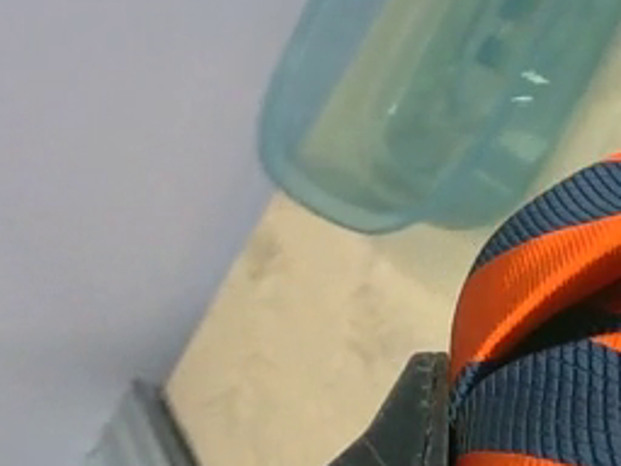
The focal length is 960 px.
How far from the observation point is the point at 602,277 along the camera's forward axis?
102 mm

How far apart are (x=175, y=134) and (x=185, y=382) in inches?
7.88

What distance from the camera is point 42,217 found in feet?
2.485

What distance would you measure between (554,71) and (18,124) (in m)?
0.385

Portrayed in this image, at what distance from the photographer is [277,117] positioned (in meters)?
0.670

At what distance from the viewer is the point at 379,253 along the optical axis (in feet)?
2.121

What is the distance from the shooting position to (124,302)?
81.2 cm

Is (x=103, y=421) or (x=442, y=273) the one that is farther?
(x=103, y=421)

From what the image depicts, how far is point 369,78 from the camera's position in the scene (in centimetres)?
70.6

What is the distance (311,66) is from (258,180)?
0.475 ft

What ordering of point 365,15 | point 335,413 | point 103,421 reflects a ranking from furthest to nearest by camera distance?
point 103,421 > point 365,15 > point 335,413

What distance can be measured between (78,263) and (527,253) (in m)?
0.707

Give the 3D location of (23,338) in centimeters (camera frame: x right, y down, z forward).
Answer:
(-22.2, 8.4, 79.6)

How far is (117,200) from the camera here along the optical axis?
77.2 centimetres

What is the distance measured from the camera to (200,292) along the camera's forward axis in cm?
83.3

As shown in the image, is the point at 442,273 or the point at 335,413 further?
the point at 335,413

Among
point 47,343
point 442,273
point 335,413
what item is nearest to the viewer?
point 442,273

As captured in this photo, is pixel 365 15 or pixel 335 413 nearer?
pixel 335 413

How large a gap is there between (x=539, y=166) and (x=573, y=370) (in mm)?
468

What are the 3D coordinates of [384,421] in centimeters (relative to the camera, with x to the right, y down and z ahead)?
(0.9, 2.3, 11.5)

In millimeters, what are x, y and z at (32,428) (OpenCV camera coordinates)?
(-227, 163, 837)

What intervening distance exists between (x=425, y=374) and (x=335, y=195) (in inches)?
17.47

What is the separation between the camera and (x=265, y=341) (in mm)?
723
